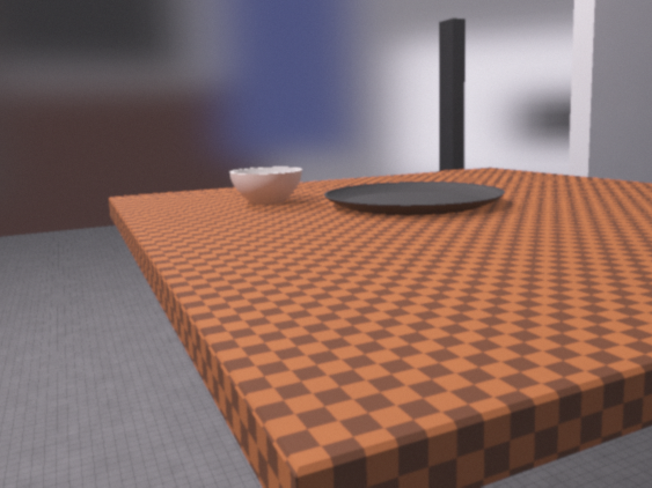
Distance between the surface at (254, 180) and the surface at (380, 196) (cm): 16.6
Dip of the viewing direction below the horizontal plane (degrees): 12
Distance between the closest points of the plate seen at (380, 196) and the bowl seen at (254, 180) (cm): 4.1
